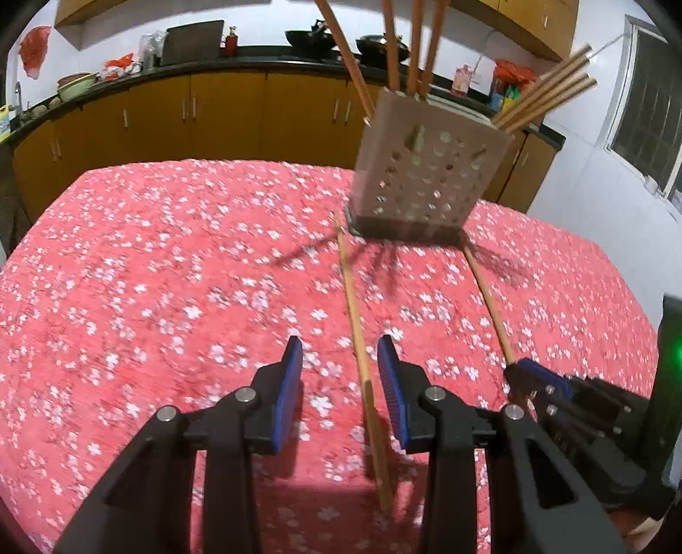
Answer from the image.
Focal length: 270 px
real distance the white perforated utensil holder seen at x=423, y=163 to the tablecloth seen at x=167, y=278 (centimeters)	24
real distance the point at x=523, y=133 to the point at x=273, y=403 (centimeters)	191
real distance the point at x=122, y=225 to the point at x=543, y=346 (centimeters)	46
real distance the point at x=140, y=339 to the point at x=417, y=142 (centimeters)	26
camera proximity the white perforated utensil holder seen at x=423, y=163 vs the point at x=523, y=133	white perforated utensil holder seen at x=423, y=163
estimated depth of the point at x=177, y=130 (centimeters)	104
